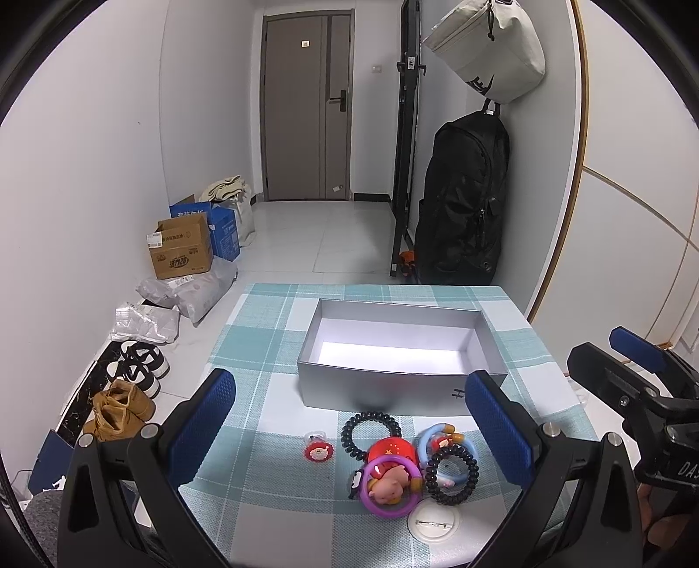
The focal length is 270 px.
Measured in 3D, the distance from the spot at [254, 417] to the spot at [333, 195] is 2.49 meters.
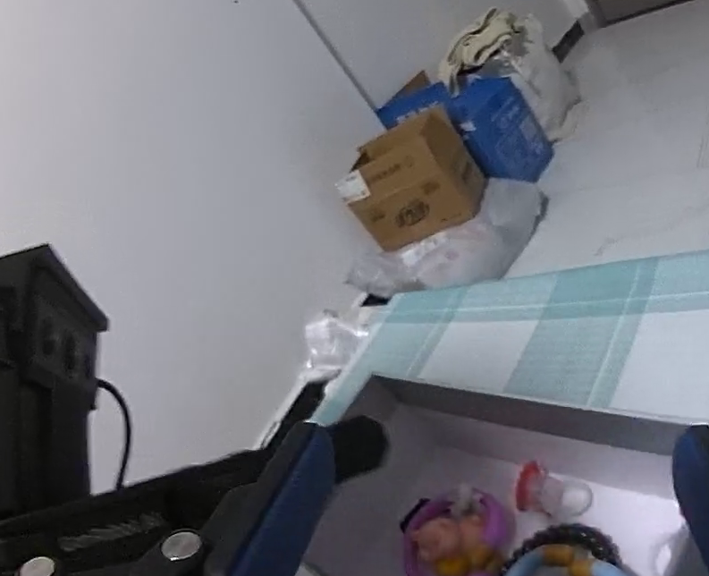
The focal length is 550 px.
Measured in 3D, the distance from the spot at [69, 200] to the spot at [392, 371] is 0.87 meters.
